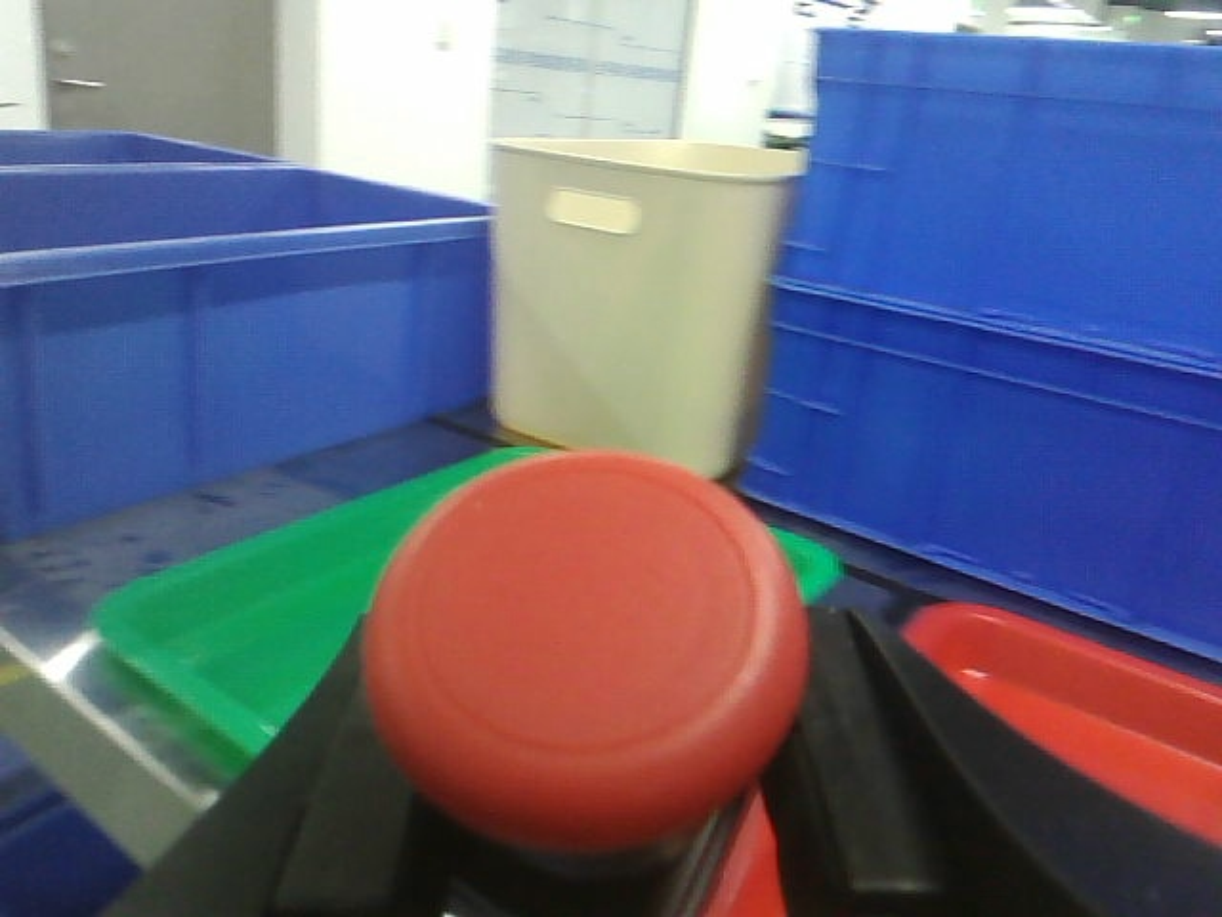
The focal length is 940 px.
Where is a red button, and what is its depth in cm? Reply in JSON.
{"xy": [587, 654], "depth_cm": 8.2}
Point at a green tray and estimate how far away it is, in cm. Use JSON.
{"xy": [235, 631], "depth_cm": 49.1}
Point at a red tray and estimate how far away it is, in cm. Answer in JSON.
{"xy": [1121, 717], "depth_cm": 47.6}
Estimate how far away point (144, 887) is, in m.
0.07
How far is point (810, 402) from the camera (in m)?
0.66
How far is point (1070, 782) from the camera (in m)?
0.08
